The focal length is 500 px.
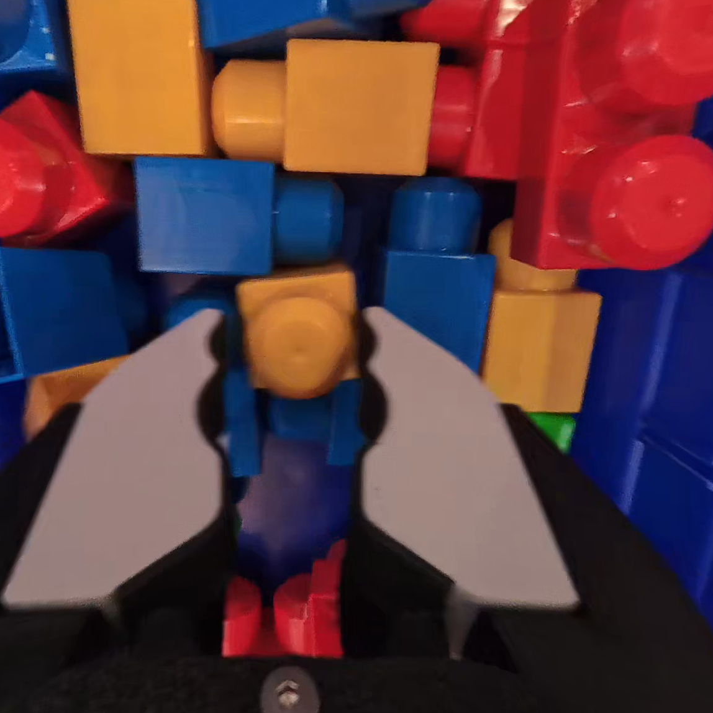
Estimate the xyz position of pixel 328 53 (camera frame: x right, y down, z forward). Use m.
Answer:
(-0.008, -0.076, 0.125)

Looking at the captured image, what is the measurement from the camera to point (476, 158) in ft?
0.45

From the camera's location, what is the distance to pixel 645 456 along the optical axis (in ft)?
0.48

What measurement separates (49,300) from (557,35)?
0.441ft

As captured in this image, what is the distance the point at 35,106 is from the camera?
0.376 ft

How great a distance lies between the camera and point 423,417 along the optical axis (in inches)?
3.63

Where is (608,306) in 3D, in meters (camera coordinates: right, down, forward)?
(0.072, -0.015, 0.157)

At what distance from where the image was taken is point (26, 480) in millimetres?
72

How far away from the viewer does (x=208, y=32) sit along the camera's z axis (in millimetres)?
123

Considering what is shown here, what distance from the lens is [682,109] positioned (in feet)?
0.39

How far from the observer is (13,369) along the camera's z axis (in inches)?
4.63

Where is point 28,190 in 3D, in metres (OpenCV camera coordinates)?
(-0.076, -0.038, 0.106)

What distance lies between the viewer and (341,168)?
135 millimetres

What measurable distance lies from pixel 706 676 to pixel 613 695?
0.01m
